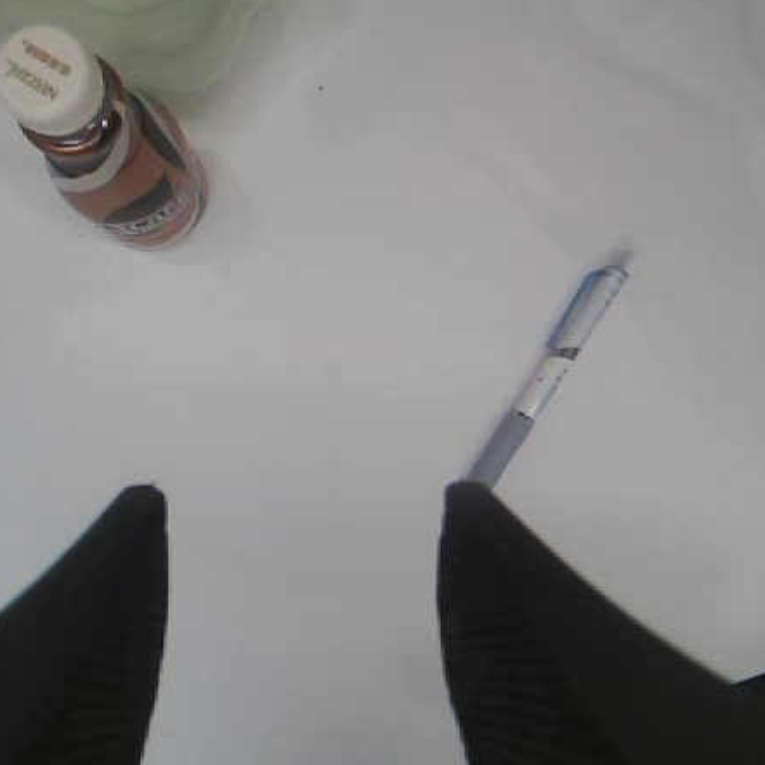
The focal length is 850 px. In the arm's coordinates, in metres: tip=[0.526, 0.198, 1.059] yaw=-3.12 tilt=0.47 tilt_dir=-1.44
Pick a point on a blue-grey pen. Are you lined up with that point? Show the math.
Blue-grey pen: pixel (604, 283)
Where the gripper would land: (329, 446)
Gap right in the picture ≈ 0.131 m
Gap up in the picture ≈ 0.078 m
Picture right, in the arm's axes = (cos(yaw), sin(yaw)) = (cos(-3.12), sin(-3.12)) = (-1.000, -0.022)
Picture up, in the arm's axes = (-sin(yaw), cos(yaw)) = (0.022, -1.000)
Move = gap right × picture right + gap up × picture up = 0.131 × (-1.000, -0.022) + 0.078 × (0.022, -1.000) = (-0.129, -0.081) m
Goal = tip + move = (0.526, 0.198) + (-0.129, -0.081) = (0.397, 0.117) m
Length of the move = √((-0.129)² + (-0.081)²) = 0.152 m
Lined up (within 0.02 m)? 0.152 ≥ 0.02, so no
